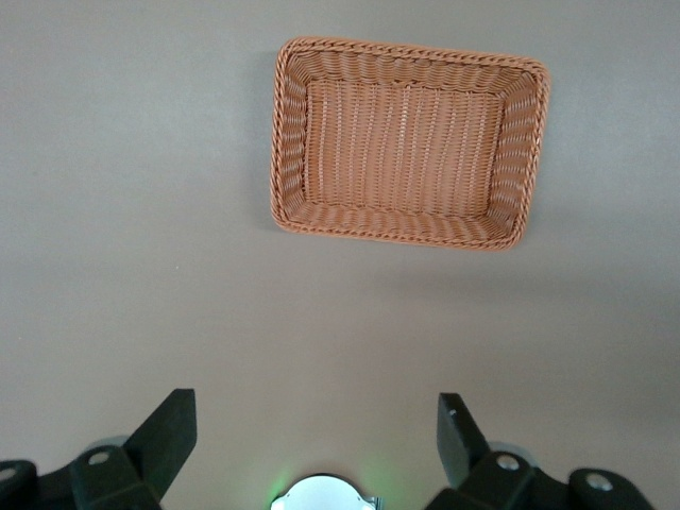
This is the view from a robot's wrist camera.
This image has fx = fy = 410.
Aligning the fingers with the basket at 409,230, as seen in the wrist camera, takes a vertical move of 0.067m up.
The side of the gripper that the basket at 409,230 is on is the right.
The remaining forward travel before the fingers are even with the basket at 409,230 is 0.420m.
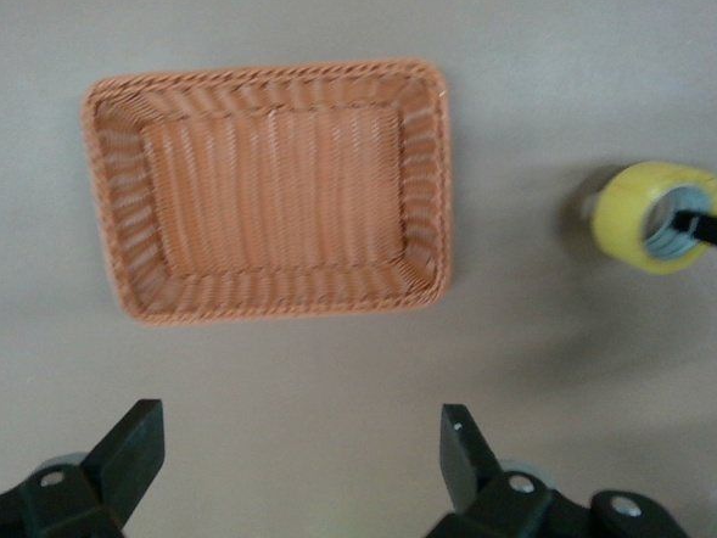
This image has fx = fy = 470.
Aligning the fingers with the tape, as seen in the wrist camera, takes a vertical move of 0.070m up.
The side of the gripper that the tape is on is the right.
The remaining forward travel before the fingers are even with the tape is 0.310m.
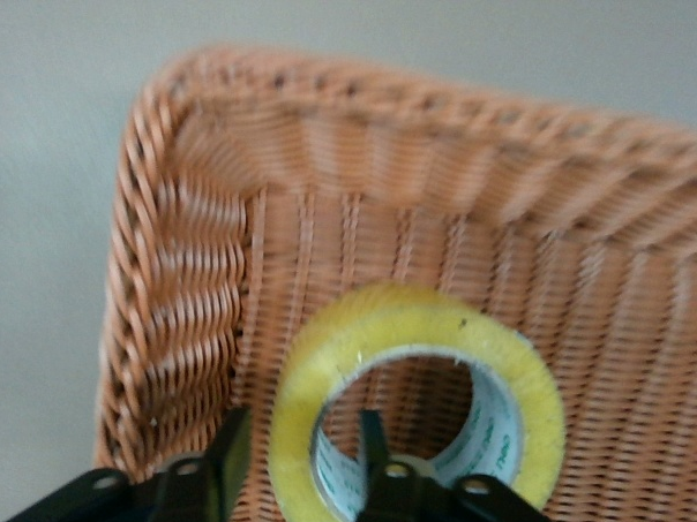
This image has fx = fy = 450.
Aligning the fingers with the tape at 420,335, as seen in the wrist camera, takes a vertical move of 0.044m up.
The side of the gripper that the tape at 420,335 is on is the right.
